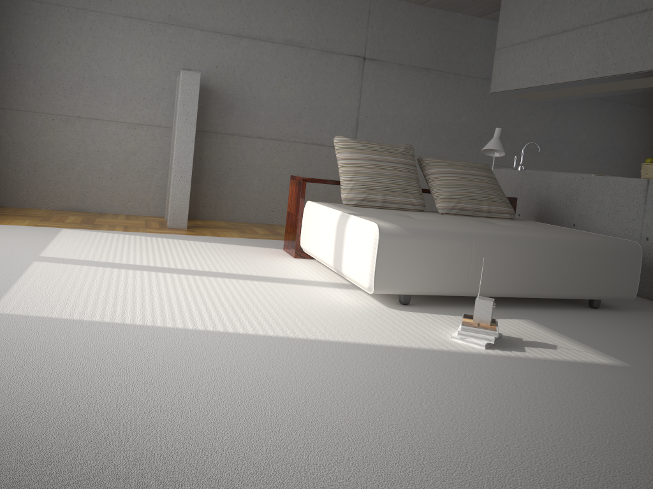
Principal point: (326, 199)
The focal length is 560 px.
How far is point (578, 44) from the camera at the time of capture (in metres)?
5.76

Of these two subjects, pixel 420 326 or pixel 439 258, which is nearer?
pixel 420 326

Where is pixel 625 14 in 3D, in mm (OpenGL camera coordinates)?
(2771, 1714, -5228)

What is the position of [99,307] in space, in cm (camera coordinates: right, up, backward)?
(-117, -55, -290)

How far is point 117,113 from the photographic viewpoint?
6.61 metres

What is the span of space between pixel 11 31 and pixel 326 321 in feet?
17.3

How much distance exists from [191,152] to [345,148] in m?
1.91

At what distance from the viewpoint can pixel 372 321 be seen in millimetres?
3162

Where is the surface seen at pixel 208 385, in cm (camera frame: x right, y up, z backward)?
(-43, -68, -207)

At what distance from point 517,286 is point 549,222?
2438 mm

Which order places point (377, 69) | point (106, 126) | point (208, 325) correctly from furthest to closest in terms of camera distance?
point (377, 69), point (106, 126), point (208, 325)

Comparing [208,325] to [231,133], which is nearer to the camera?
[208,325]

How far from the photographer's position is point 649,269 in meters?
4.77

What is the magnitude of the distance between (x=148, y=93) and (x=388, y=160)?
10.8ft

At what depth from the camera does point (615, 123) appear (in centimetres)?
896

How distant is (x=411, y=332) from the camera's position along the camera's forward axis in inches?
120

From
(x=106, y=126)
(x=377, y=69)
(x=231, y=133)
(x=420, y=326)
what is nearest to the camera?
(x=420, y=326)

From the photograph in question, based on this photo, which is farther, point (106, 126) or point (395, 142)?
point (395, 142)

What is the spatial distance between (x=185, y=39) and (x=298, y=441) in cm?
593

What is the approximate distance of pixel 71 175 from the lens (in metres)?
6.52

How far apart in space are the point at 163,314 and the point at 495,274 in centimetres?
213

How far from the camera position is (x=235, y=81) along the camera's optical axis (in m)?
7.01

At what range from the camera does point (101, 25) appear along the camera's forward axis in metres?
6.47
